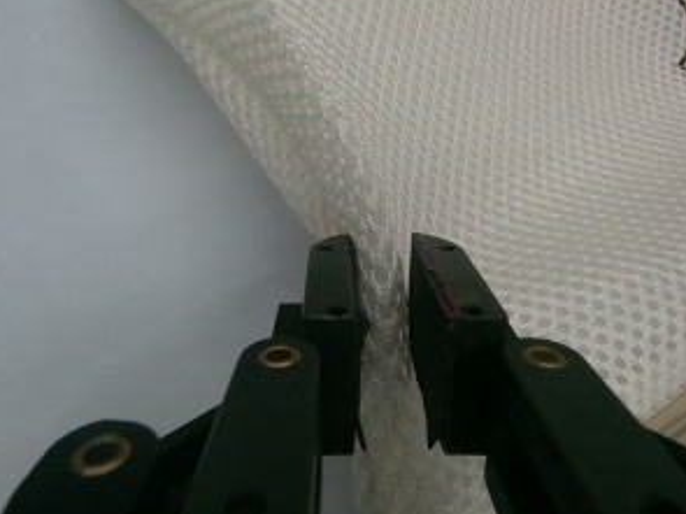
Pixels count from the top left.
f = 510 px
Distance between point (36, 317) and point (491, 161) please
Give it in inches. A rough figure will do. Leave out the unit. 5
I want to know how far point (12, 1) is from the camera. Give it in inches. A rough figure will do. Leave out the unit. 7
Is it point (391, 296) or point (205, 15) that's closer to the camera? point (391, 296)
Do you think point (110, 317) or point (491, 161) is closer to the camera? point (110, 317)
